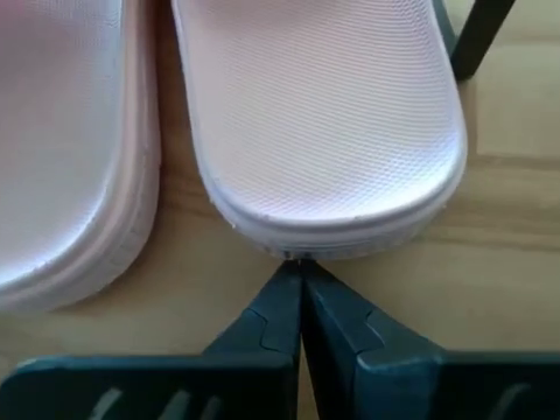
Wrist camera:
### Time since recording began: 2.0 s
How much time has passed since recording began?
2.0 s

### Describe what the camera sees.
Two pale pink, rounded objects that look like the ends of slide sandals lie side by side, one at the left and one nearer the middle. The dark jaws of a gripper come up from the bottom edge, with their tips meeting by the rounded end of the middle one. Part of another dark object shows at the top right.

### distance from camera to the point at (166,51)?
153 millimetres

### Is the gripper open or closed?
Closed, or very nearly

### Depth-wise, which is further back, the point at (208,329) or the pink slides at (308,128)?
the point at (208,329)

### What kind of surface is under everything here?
Light brown, wood-look surface

